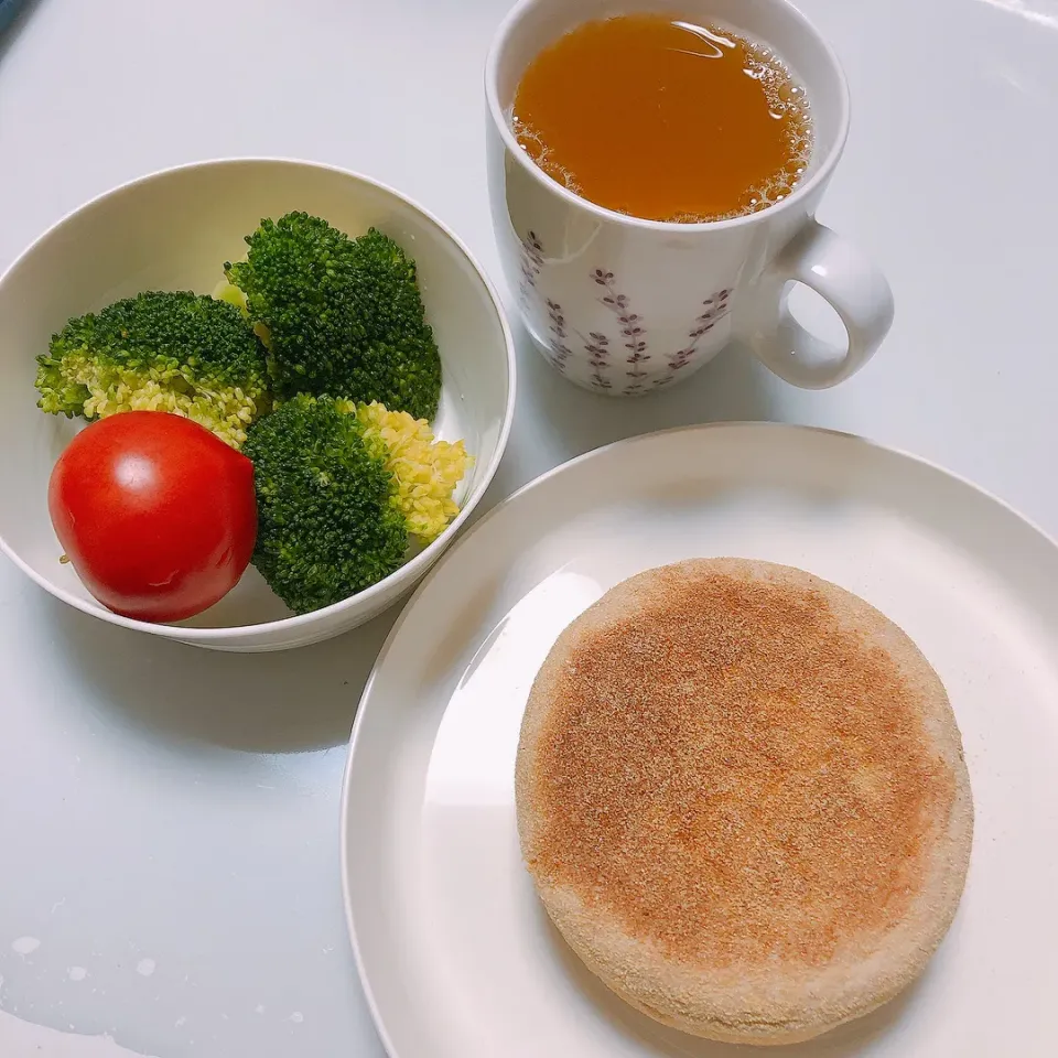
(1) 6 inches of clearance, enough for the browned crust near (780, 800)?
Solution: Yep.
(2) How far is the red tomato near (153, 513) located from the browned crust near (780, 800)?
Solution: Approximately 5.7 inches.
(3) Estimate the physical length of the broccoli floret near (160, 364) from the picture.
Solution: I'd say 2.1 inches.
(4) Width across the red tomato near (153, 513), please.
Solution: Maybe 1.8 inches.
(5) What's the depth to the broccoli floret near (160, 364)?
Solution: Its depth is about 12.8 inches.
